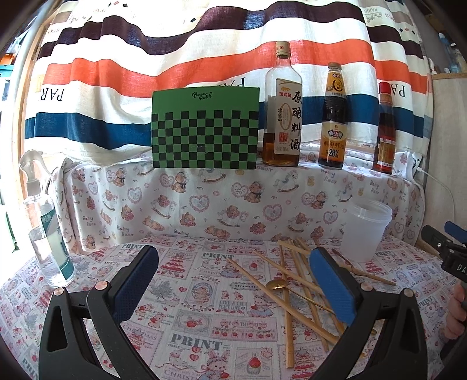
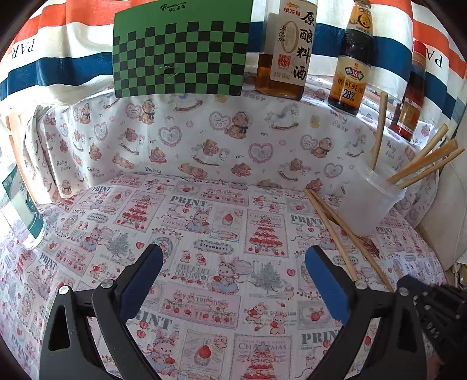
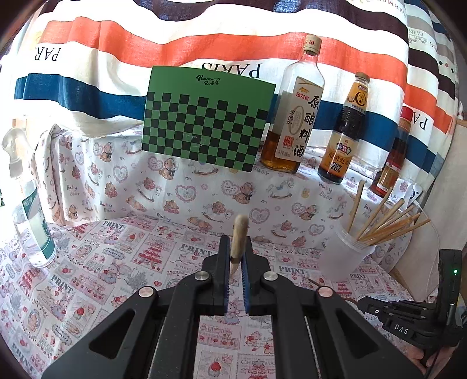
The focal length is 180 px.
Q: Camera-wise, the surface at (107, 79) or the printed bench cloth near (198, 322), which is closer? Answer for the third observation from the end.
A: printed bench cloth near (198, 322)
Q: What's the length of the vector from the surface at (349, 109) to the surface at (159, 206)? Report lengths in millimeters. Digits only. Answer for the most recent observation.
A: 407
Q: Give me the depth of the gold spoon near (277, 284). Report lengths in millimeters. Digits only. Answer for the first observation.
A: 221
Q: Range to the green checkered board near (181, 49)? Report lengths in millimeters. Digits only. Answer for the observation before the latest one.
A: 146
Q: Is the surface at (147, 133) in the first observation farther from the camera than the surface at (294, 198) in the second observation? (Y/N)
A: Y
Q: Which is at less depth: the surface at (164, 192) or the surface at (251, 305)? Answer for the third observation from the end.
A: surface at (251, 305)
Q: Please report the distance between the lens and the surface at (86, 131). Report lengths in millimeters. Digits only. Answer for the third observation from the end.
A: 271
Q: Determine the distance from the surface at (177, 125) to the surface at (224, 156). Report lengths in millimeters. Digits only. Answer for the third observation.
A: 81
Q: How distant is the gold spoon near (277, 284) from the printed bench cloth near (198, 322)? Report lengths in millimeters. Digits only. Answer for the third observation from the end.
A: 117
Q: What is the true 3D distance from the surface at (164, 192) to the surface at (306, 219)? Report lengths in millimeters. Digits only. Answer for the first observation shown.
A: 279
